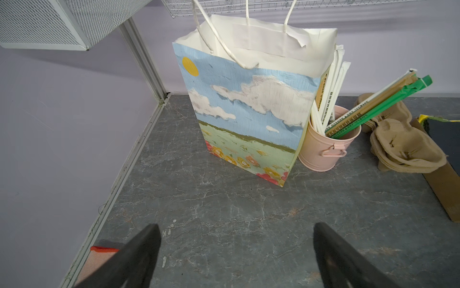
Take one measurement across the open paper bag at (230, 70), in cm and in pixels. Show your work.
Real size ≈ 20.7 cm
Endpoints: (173, 49), (313, 102)
Size in the image = sqrt((313 - 173)^2 + (102 - 49)^2) = 150 px
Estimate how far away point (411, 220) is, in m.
0.314
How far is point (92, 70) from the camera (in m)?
0.399
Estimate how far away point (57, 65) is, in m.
0.331
